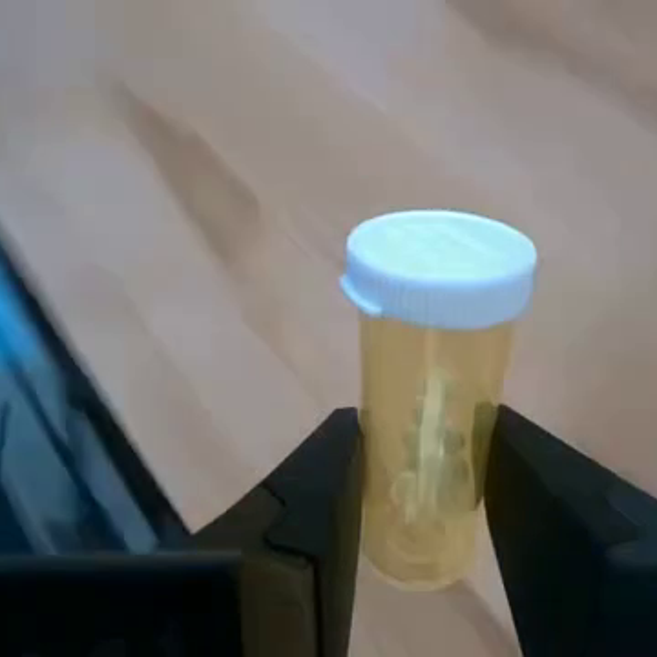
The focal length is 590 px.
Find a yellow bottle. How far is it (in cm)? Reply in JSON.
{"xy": [433, 395], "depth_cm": 8.3}
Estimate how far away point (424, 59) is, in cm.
16.4
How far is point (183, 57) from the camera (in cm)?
22.4
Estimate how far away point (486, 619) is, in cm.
16.7
